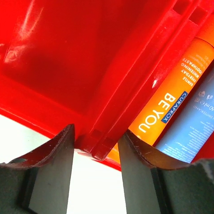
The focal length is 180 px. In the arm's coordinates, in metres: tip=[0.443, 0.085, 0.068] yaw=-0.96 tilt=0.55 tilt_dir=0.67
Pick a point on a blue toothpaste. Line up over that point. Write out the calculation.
Blue toothpaste: at (208, 111)
Where the gripper would land: (96, 127)
Error right in the picture ≈ 0.106 m
Error up in the picture ≈ 0.006 m
Picture right, in the arm's axes = (cos(yaw), sin(yaw)) = (cos(-0.96), sin(-0.96)) = (0.574, -0.819)
Picture up, in the arm's axes = (-sin(yaw), cos(yaw)) = (0.819, 0.574)
Move = error right * picture right + error up * picture up = 0.106 * (0.574, -0.819) + 0.006 * (0.819, 0.574) = (0.066, -0.083) m
Goal = tip + move = (0.443, 0.085) + (0.066, -0.083) = (0.509, 0.002) m
Distance to move = sqrt(0.066^2 + (-0.083)^2) = 0.106 m
Lined up before the move (within 0.02 m)? 0.106 >= 0.02, so no
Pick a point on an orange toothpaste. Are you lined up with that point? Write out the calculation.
Orange toothpaste: at (180, 88)
Where the gripper would land: (96, 127)
Error right in the picture ≈ 0.076 m
Error up in the picture ≈ 0.029 m
Picture right, in the arm's axes = (cos(yaw), sin(yaw)) = (cos(-0.96), sin(-0.96)) = (0.574, -0.819)
Picture up, in the arm's axes = (-sin(yaw), cos(yaw)) = (0.819, 0.574)
Move = error right * picture right + error up * picture up = 0.076 * (0.574, -0.819) + 0.029 * (0.819, 0.574) = (0.067, -0.046) m
Goal = tip + move = (0.443, 0.085) + (0.067, -0.046) = (0.510, 0.039) m
Distance to move = sqrt(0.067^2 + (-0.046)^2) = 0.081 m
Lined up (within 0.02 m)? 0.081 >= 0.02, so no
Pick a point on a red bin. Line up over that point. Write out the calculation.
Red bin: at (41, 53)
Where the gripper would land: (96, 127)
Error right in the picture ≈ -0.057 m
Error up in the picture ≈ 0.060 m
Picture right, in the arm's axes = (cos(yaw), sin(yaw)) = (cos(-0.96), sin(-0.96)) = (0.574, -0.819)
Picture up, in the arm's axes = (-sin(yaw), cos(yaw)) = (0.819, 0.574)
Move = error right * picture right + error up * picture up = -0.057 * (0.574, -0.819) + 0.060 * (0.819, 0.574) = (0.016, 0.081) m
Goal = tip + move = (0.443, 0.085) + (0.016, 0.081) = (0.459, 0.166) m
Distance to move = sqrt(0.016^2 + 0.081^2) = 0.083 m
Lined up before the move (within 0.02 m)? 0.083 >= 0.02, so no
